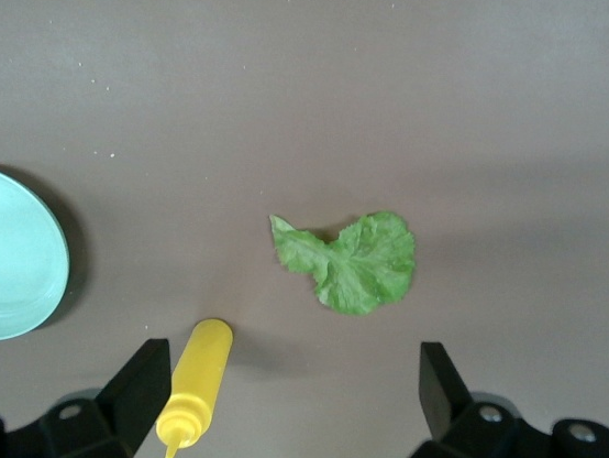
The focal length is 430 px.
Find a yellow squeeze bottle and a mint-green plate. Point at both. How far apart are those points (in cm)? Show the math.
Yellow squeeze bottle: at (186, 415), depth ≈ 35.4 cm
Mint-green plate: at (20, 249), depth ≈ 46.6 cm
Gap across the image ≈ 25.4 cm
Depth gap = 46.6 - 35.4 = 11.2 cm
Straight-line distance = √(gap across the image² + depth gap²) = √(25.4² + 11.2²) = 27.8 cm
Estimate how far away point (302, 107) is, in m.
0.441
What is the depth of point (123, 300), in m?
0.489
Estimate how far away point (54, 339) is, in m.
0.499
